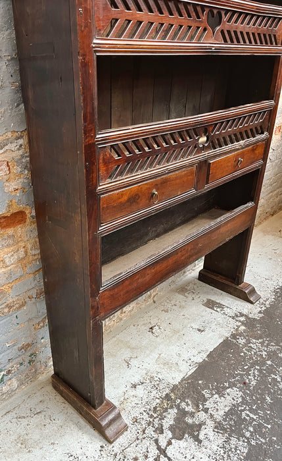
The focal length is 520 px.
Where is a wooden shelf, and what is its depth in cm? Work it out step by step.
Pixel: (179, 123)
Endpoints: (95, 140), (274, 105)
Apparent span = √((274 - 95)² + (140 - 105)²) = 182 px
Actual span ≈ 90.7 cm
Depth = focal length × actual span / apparent span = 520 × 90.7 / 182 = 259.1 cm
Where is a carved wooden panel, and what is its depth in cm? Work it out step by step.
Pixel: (179, 145)
Endpoints: (100, 165), (267, 123)
Apparent span = √((267 - 100)² + (165 - 123)²) = 172 px
Actual span ≈ 89.0 cm
Depth = focal length × actual span / apparent span = 520 × 89.0 / 172 = 269.1 cm
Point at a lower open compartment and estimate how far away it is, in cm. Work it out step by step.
Pixel: (171, 227)
Endpoints: (102, 265), (256, 178)
Apparent span = √((256 - 102)² + (265 - 178)²) = 177 px
Actual span ≈ 112.8 cm
Depth = focal length × actual span / apparent span = 520 × 112.8 / 177 = 331.4 cm
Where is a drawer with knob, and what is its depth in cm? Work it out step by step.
Pixel: (146, 194)
Endpoints: (100, 211), (195, 176)
Apparent span = √((195 - 100)² + (211 - 176)²) = 101 px
Actual span ≈ 50.8 cm
Depth = focal length × actual span / apparent span = 520 × 50.8 / 101 = 261.5 cm
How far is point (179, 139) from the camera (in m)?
2.695
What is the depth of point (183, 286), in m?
4.186
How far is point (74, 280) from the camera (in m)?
2.614
